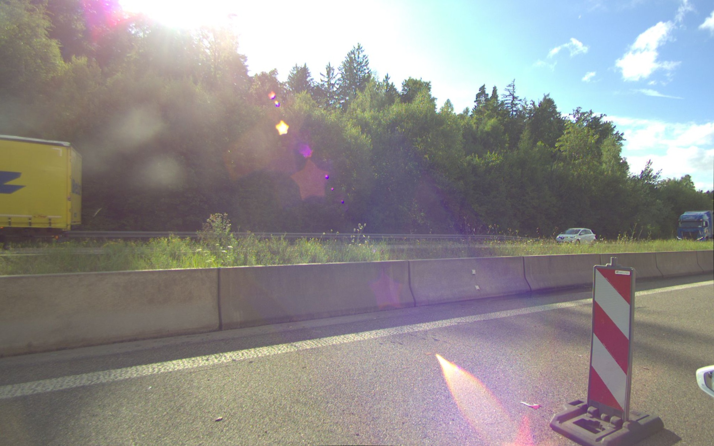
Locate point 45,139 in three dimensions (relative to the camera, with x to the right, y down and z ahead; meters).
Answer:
(-16.73, -4.43, 19.50)

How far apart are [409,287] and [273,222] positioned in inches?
873

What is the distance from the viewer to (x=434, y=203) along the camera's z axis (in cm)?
3854

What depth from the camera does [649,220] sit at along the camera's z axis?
203ft

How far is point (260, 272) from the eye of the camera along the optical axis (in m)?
5.69

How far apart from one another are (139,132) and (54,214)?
424 inches

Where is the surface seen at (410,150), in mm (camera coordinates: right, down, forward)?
(4711, -6682, 33771)

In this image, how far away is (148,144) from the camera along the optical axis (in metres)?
22.8

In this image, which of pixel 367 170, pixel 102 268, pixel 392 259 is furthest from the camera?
pixel 367 170

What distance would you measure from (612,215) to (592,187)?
9.01 meters

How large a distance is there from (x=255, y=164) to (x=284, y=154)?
3.00m

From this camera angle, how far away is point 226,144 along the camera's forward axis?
2606cm

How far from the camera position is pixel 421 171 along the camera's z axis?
111 ft

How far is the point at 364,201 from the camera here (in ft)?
113

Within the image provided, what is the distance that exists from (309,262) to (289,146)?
23.9m

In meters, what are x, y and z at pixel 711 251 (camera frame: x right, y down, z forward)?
(14.70, 1.04, 15.32)

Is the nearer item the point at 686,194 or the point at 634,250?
the point at 634,250

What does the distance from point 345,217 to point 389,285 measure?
26.3m

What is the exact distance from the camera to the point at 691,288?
9.24 m

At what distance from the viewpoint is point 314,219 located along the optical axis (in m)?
29.7

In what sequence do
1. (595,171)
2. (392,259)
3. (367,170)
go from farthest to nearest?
1. (595,171)
2. (367,170)
3. (392,259)

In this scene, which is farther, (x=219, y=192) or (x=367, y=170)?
(x=367, y=170)

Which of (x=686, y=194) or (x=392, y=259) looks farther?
(x=686, y=194)
